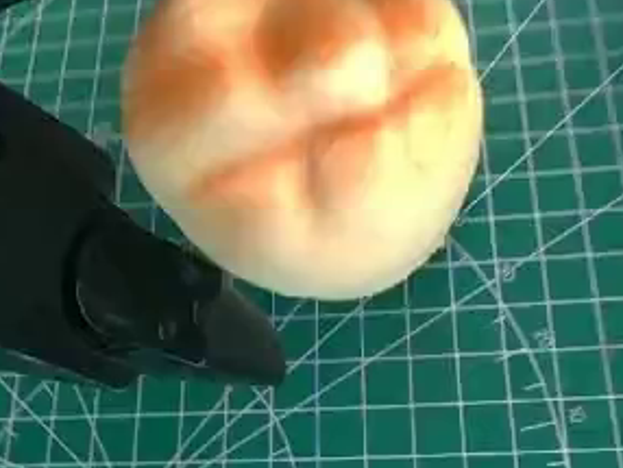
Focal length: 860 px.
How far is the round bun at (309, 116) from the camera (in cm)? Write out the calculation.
Actual size ≈ 6.5 cm
Edges: (137, 30), (466, 195)
Apparent size = √((466 - 137)² + (195 - 30)²) = 368 px
Depth = focal length × actual size / apparent size = 860 × 6.5 / 368 = 15.2 cm
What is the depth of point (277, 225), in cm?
14.0
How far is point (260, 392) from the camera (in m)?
0.182
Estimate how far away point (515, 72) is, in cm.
20.5
